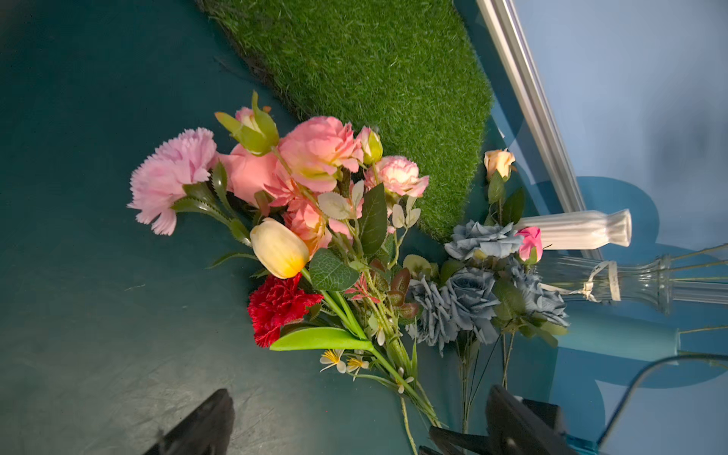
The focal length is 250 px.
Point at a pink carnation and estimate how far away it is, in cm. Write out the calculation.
Location: (180, 162)
Endpoints: (140, 221), (201, 128)
Apparent size = √((201 - 140)² + (221 - 128)²) = 111 px
Physical size ≈ 6.9 cm
Distance = focal length × physical size / apparent size = 250 × 6.9 / 111 = 15.5 cm
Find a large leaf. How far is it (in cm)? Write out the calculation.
Location: (332, 275)
Endpoints: (311, 260), (348, 288)
Apparent size = √((348 - 311)² + (288 - 260)²) = 46 px
Physical size ≈ 3.2 cm
Distance = focal length × physical size / apparent size = 250 × 3.2 / 46 = 17.4 cm
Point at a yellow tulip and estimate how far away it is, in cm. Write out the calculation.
Location: (279, 247)
Endpoints: (256, 226), (300, 270)
Apparent size = √((300 - 256)² + (270 - 226)²) = 62 px
Physical size ≈ 4.2 cm
Distance = focal length × physical size / apparent size = 250 × 4.2 / 62 = 16.9 cm
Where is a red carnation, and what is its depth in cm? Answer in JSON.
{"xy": [279, 305], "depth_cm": 19.5}
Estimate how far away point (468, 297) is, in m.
0.308
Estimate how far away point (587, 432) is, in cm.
60.8
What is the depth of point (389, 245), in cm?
26.6
